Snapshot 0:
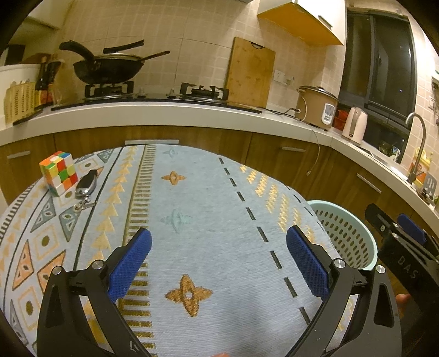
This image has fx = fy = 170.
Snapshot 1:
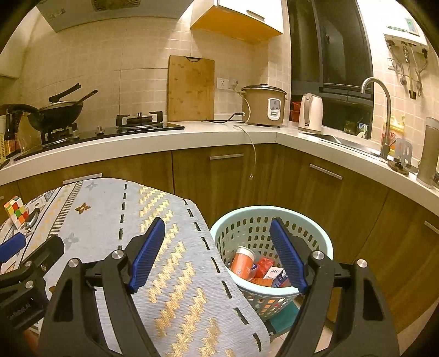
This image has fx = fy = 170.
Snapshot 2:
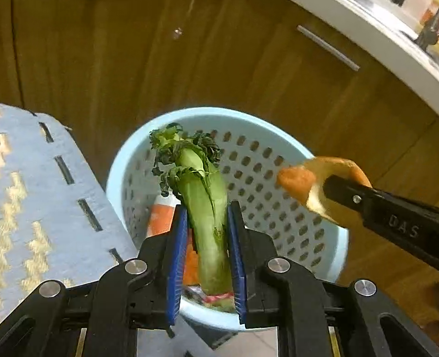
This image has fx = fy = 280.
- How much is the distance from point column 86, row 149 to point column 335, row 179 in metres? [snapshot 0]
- 0.952m
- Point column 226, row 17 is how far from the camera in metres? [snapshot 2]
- 0.573m
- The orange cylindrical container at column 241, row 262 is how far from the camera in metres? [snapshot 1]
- 0.387m
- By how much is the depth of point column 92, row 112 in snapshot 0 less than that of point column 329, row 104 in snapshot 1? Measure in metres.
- 0.639m
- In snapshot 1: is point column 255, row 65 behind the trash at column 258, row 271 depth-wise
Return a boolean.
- true
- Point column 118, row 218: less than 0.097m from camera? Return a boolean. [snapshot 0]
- false
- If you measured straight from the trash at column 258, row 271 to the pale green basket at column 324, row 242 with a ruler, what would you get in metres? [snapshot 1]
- 0.228m
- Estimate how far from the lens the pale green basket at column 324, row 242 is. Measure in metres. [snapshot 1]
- 0.305m
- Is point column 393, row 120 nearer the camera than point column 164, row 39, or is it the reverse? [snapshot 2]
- point column 393, row 120
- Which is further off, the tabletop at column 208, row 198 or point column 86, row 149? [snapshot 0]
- point column 86, row 149
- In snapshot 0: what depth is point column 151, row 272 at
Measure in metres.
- 0.142m
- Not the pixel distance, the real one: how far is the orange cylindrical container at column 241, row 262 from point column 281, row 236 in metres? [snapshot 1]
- 0.341m
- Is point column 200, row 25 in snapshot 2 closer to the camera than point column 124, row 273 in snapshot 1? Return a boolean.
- false
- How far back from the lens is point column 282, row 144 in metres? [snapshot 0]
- 0.571m
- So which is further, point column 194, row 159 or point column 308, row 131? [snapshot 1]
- point column 308, row 131
